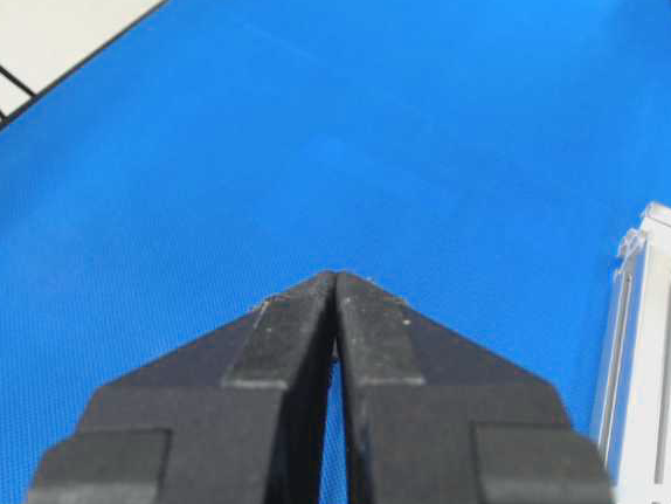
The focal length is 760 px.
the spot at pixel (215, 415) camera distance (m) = 0.073
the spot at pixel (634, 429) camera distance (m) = 0.246
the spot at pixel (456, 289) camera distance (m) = 0.290
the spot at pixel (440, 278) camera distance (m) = 0.292
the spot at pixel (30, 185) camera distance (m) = 0.286
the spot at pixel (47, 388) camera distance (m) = 0.237
